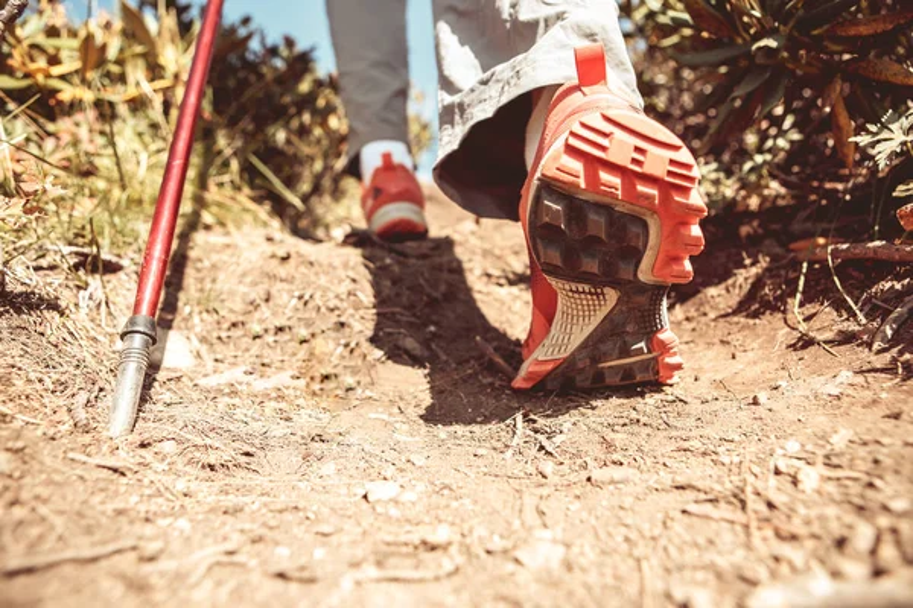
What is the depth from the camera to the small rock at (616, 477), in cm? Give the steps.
Edge pixels: (586, 478), (639, 473)
Physical size parallel to the image plane ≈ 2.6 cm
Size in the image = sqrt((639 - 586)^2 + (478 - 473)^2) = 53 px
Focal length ≈ 870 px
Depth = focal length * physical size / size in the image = 870 * 2.6 / 53 = 42.7 cm
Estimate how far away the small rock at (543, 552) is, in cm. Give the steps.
Edge pixels: (514, 554), (565, 553)
Physical size parallel to the image plane ≈ 2.2 cm
Size in the image = sqrt((565 - 514)^2 + (554 - 553)^2) = 51 px
Depth = focal length * physical size / size in the image = 870 * 2.2 / 51 = 37.5 cm
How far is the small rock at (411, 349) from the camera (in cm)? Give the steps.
Edge pixels: (398, 335), (426, 359)
Physical size parallel to the image plane ≈ 2.7 cm
Size in the image = sqrt((426 - 398)^2 + (359 - 335)^2) = 37 px
Depth = focal length * physical size / size in the image = 870 * 2.7 / 37 = 63.5 cm
